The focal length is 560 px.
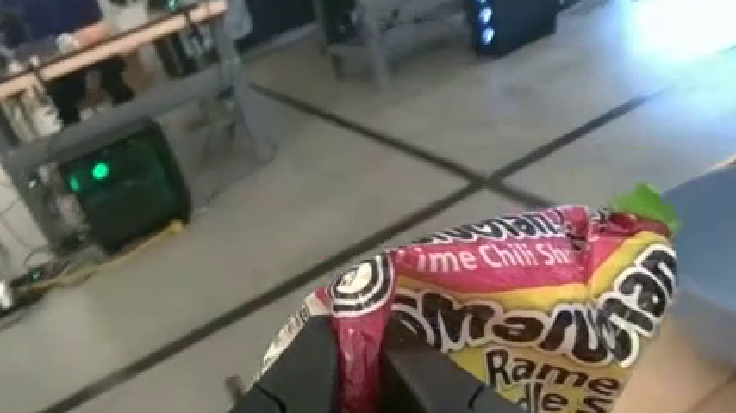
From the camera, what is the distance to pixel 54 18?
111.76 inches

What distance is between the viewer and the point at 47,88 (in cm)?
264.5

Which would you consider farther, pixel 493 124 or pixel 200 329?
pixel 493 124

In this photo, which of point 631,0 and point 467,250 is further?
point 631,0

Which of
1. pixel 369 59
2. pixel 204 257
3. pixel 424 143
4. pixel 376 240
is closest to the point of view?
pixel 376 240

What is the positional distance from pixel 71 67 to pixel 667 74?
2.79 m

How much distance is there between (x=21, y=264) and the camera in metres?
2.65

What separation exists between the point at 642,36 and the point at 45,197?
329.7 cm

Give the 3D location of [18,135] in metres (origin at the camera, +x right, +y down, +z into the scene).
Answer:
(-1.734, -0.360, 2.610)

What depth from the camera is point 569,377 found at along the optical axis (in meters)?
0.11

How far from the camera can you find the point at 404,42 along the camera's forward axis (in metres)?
3.98

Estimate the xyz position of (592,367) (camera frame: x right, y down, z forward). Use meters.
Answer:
(0.041, 0.030, 0.106)

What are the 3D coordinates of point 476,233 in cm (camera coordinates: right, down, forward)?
(2.1, 0.5, 11.2)

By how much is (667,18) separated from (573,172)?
1.81 meters

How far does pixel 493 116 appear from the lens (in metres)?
2.92

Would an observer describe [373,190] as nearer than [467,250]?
No

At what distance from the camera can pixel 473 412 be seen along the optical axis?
0.07m

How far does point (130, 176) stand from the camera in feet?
8.32

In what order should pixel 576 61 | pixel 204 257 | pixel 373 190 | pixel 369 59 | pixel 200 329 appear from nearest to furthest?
pixel 200 329 → pixel 204 257 → pixel 373 190 → pixel 576 61 → pixel 369 59

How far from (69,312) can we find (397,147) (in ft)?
5.64

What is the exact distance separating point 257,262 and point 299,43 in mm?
3639

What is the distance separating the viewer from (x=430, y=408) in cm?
6.8

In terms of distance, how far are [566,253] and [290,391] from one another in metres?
0.07
